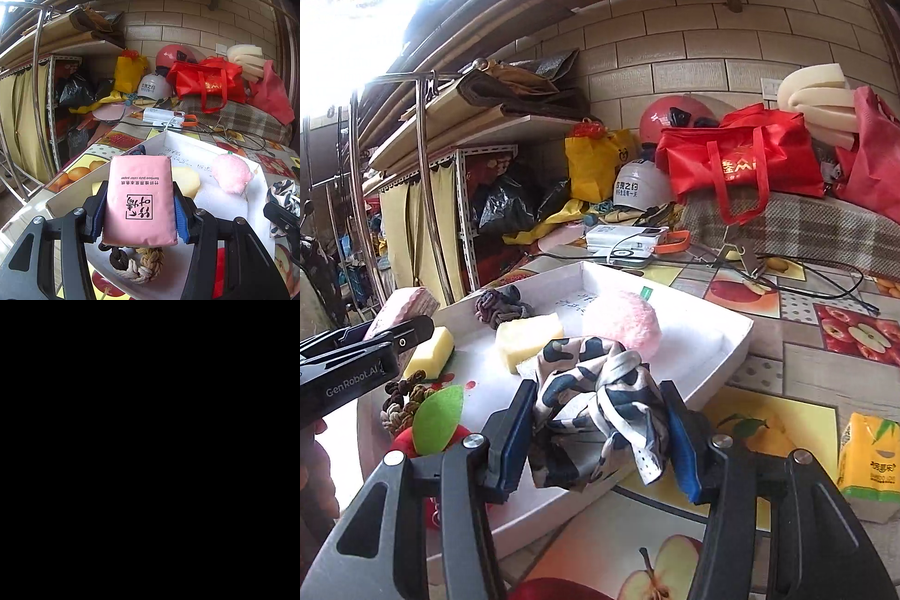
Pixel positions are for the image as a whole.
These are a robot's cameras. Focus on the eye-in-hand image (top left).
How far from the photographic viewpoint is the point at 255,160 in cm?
35.2

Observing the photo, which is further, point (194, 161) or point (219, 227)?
point (194, 161)

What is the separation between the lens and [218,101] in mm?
596

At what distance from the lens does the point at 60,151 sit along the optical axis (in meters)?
0.864

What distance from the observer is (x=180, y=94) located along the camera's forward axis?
641 millimetres

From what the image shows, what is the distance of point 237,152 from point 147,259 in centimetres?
40.0

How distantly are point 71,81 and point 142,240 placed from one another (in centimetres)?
92.1

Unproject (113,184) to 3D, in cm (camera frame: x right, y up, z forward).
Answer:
(-2.5, -2.4, 9.6)

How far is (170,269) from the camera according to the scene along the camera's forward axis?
0.108 meters

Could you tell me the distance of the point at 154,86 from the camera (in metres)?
0.737

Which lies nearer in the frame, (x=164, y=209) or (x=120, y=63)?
(x=164, y=209)

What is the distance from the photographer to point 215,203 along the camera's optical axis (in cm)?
17.7

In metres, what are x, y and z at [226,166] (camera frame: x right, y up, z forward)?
(0.119, -0.025, 0.197)

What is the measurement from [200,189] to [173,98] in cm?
68.8

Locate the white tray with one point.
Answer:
[260,182]

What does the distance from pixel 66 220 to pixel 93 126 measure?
2.715 feet

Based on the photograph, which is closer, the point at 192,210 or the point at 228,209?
the point at 192,210

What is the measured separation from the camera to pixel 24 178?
88.1cm

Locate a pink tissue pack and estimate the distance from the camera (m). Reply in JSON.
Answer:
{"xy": [140, 198], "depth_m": 0.090}
